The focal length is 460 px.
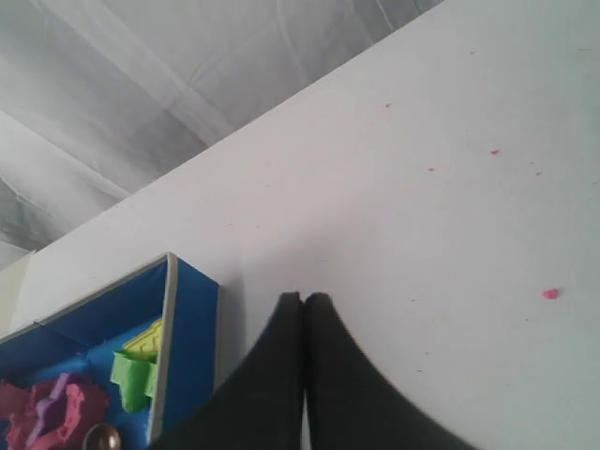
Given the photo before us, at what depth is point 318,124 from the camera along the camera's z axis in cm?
62.8

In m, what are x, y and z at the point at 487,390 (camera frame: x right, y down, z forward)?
(0.138, 0.136, 0.342)

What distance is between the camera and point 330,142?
59.0 centimetres

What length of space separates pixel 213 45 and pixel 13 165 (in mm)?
486

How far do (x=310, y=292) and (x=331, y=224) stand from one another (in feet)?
0.26

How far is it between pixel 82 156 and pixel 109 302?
0.47m

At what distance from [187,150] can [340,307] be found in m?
0.57

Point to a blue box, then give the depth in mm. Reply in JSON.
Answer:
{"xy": [192, 338], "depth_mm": 460}

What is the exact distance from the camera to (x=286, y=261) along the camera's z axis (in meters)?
0.51

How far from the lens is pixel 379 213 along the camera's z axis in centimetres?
48.2

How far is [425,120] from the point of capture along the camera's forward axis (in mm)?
523

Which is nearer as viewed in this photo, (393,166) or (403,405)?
(403,405)

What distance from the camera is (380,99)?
58.9cm

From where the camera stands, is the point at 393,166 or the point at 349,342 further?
the point at 393,166

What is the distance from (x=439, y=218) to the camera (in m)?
0.44

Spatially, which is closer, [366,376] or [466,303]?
[366,376]

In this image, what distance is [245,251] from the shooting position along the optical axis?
1.825 feet

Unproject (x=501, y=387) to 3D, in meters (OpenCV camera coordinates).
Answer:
(0.147, 0.133, 0.338)
